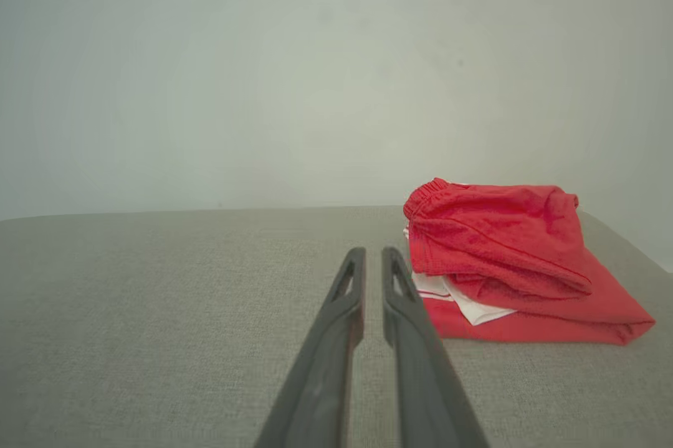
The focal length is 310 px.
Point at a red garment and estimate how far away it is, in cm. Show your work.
Pixel: (495, 235)
Opposite edges: (524, 341), (534, 186)
Size in pixels = √((534 - 524)² + (341 - 186)²) = 155 px
Physical size ≈ 13.5 cm
Depth = focal length · physical size / size in pixels = 310 · 13.5 / 155 = 27.0 cm
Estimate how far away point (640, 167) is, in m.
0.60
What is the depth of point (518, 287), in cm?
24.1
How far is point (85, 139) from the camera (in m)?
0.56
